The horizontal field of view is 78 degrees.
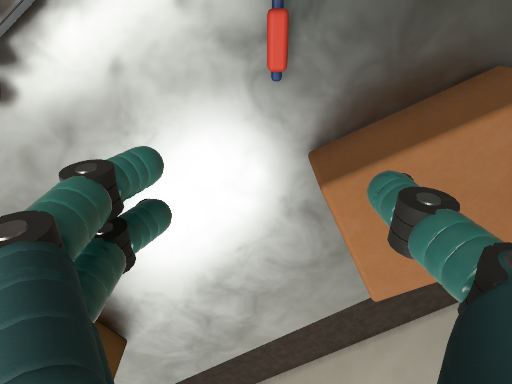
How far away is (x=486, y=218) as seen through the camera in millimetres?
295

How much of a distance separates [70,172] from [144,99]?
0.773 feet

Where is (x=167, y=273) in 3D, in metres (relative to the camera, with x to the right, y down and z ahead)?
(-0.121, 0.111, 0.432)

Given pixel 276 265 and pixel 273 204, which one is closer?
pixel 273 204

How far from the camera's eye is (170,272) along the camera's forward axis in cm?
43.1

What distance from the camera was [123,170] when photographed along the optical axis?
106 millimetres

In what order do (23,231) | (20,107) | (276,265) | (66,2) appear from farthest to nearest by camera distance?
(276,265) > (20,107) > (66,2) > (23,231)

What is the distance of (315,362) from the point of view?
1.986 meters

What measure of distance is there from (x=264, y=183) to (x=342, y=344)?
6.215 feet

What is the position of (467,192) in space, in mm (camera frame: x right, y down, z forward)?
(187, 0, 280)

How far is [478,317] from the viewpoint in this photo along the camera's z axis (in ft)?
0.210

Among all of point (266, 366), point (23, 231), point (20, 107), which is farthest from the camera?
point (266, 366)

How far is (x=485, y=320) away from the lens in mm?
62

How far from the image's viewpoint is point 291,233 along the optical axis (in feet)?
1.315

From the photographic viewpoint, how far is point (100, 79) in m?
0.301

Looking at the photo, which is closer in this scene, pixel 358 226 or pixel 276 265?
pixel 358 226

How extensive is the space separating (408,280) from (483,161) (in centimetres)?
14.1

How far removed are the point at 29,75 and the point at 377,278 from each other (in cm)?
39.7

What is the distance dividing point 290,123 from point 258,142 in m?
0.039

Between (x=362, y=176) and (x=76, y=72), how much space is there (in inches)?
10.98

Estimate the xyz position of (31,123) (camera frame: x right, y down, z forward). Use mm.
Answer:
(-228, -70, 321)

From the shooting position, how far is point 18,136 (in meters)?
0.328

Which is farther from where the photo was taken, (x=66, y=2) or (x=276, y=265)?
(x=276, y=265)
